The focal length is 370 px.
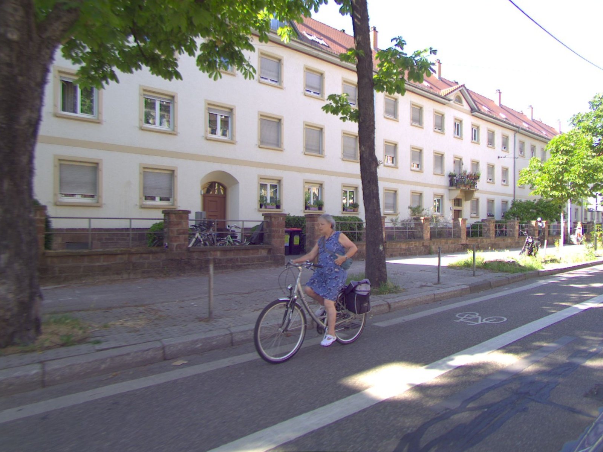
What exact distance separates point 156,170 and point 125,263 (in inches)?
290

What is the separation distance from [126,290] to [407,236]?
1332cm

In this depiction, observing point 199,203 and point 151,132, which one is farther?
point 199,203

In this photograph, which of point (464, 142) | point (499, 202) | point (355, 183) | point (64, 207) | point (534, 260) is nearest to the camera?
point (534, 260)

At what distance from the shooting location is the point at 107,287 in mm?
7942

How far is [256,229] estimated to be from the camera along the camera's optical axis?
1185cm

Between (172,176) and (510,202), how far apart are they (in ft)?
101

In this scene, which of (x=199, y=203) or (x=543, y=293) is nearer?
(x=543, y=293)

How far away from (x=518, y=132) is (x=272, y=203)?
28198mm

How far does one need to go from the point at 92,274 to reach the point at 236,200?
368 inches

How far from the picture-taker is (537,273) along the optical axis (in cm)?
1094

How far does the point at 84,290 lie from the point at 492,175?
3263 centimetres

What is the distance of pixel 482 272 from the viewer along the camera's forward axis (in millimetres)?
10547

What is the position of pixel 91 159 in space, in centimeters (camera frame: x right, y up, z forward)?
(-762, 234, 1391)

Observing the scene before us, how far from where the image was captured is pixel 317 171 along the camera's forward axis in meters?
20.1

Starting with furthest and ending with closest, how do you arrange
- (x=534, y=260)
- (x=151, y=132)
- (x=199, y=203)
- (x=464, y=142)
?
1. (x=464, y=142)
2. (x=199, y=203)
3. (x=151, y=132)
4. (x=534, y=260)

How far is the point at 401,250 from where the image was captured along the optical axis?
1507cm

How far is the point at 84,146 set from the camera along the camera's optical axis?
13.8 metres

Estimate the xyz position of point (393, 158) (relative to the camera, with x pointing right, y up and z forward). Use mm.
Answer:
(6098, 4326, 24538)

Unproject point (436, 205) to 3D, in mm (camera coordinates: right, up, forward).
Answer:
(9988, 1427, 27209)

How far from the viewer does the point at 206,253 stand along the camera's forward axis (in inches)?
402

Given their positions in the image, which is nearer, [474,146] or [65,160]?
[65,160]

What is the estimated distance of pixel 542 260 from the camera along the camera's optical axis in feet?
43.2
